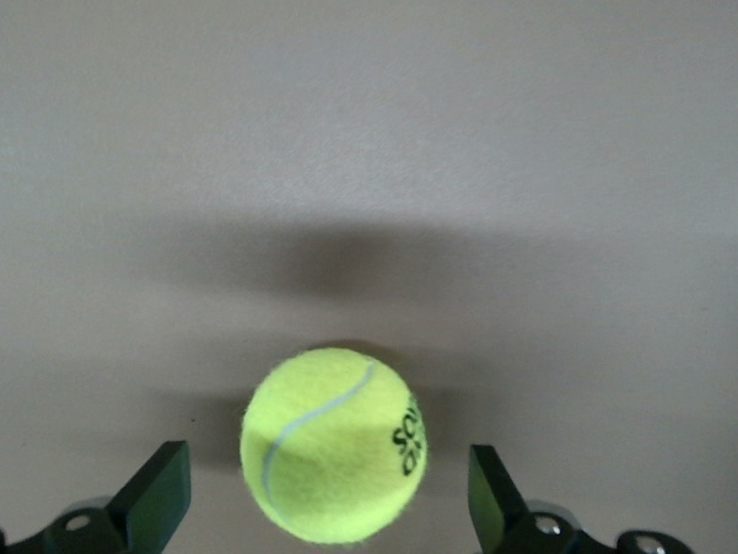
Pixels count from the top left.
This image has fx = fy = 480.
1. Does the camera see the tennis ball seen at x=334, y=444 from a shorter distance than the spot at x=714, y=195? Write 1 for yes and 0 for no.
1
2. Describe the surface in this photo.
It is a plain, light grey surface with a slight sheen and soft shadows across it.
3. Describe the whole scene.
A yellow-green tennis ball rests on a plain grey surface, between the two dark jaws of a gripper at the bottom of the view. Soft, blurry shadows spread across the surface around and above the ball. Nothing else is lying on the surface.
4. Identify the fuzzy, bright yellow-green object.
It is a tennis ball with a pale curved seam and some dark lettering.
